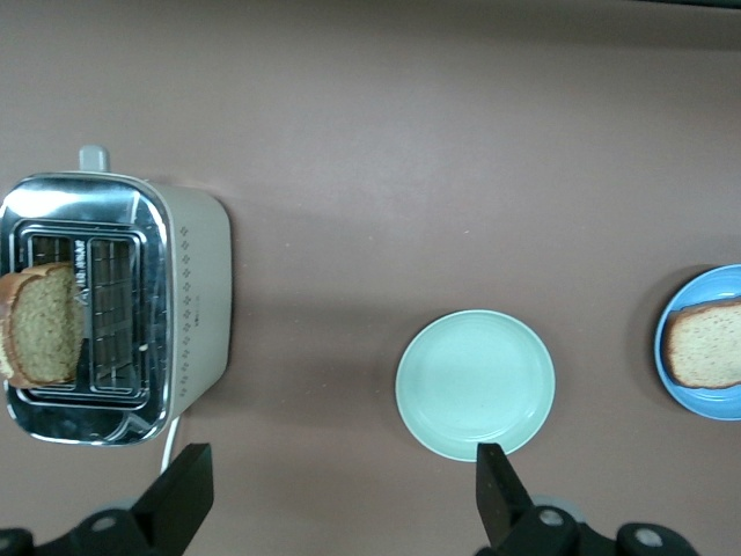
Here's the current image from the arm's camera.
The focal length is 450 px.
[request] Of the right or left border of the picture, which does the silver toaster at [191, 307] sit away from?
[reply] right
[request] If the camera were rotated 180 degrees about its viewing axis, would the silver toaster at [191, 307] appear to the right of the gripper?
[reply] yes
